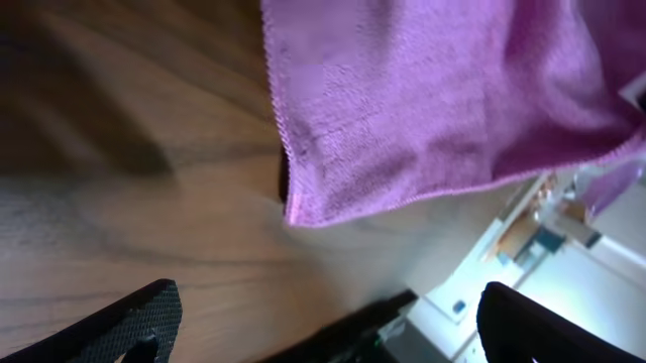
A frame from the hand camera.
In the wrist camera image, pointing straight at the cloth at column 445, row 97 requires the gripper to move up.
To line up with the cloth, the gripper must shift right.
In the gripper's forward direction, the gap from the tips to the cloth measures 121 millimeters.
